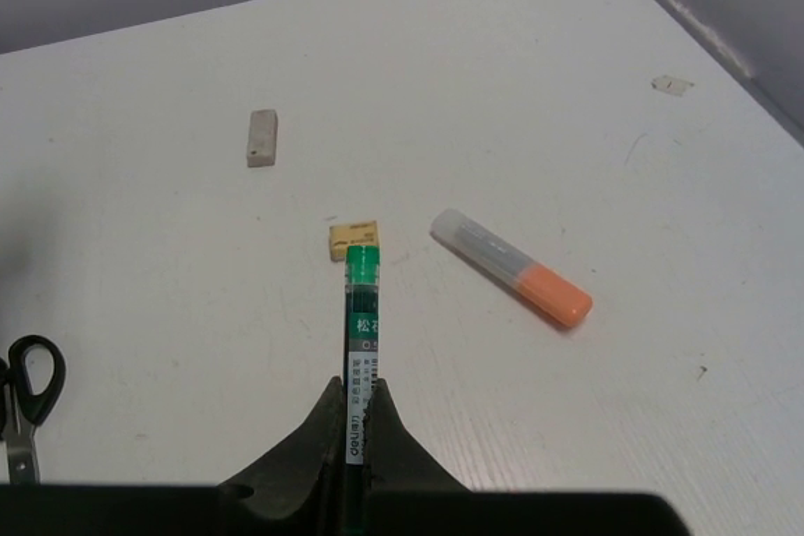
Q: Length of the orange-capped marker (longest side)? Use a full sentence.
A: Judging from the image, the orange-capped marker is about 119 millimeters long.
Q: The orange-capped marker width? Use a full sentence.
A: A gripper closing on the orange-capped marker needs an opening of about 22 millimeters.
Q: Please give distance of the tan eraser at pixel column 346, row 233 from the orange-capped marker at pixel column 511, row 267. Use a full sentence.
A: Measured point to point, the tan eraser at pixel column 346, row 233 and the orange-capped marker at pixel column 511, row 267 are 112 millimeters apart.
